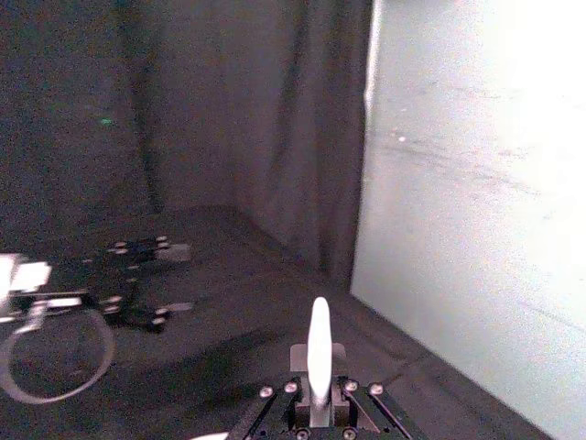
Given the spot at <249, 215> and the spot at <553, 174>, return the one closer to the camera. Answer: the spot at <553, 174>
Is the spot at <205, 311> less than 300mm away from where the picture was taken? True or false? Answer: false
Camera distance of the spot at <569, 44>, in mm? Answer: around 504mm
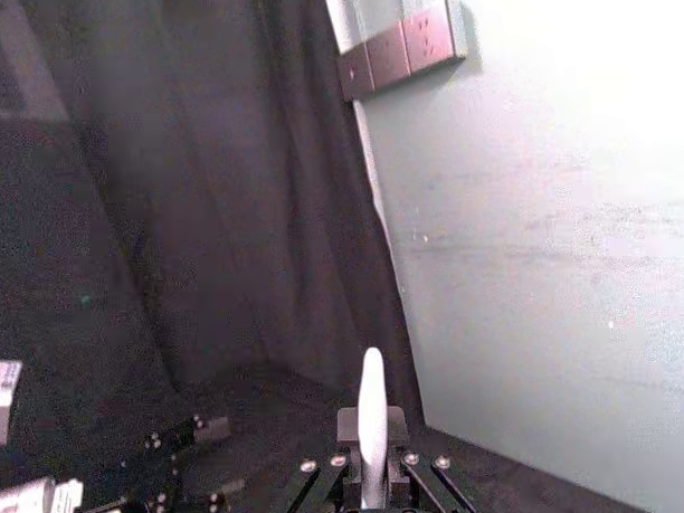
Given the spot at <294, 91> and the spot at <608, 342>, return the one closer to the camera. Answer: the spot at <608, 342>
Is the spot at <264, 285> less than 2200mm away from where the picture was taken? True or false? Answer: true
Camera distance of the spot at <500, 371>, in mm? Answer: around 823mm
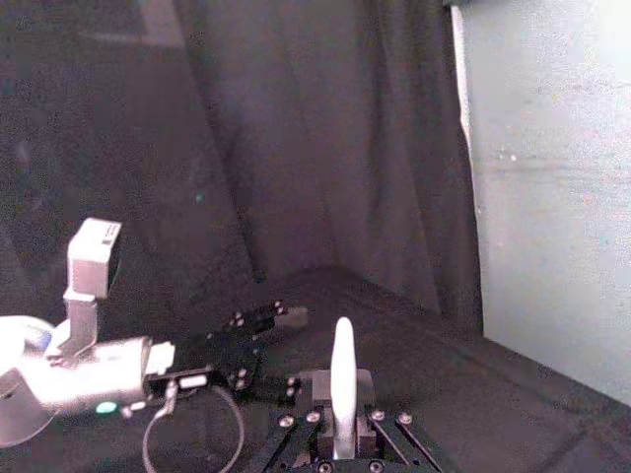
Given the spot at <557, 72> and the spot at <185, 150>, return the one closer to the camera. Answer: the spot at <557, 72>
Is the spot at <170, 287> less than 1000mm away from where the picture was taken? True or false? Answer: true
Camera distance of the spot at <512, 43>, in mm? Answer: around 664mm
